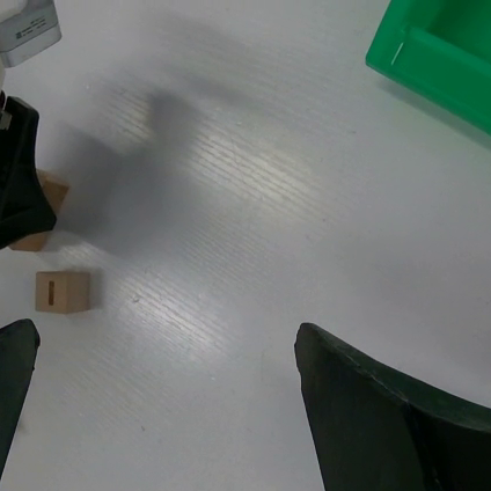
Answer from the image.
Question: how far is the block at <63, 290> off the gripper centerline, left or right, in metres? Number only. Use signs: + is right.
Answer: -0.083

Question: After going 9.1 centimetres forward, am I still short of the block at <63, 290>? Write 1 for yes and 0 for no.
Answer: 1

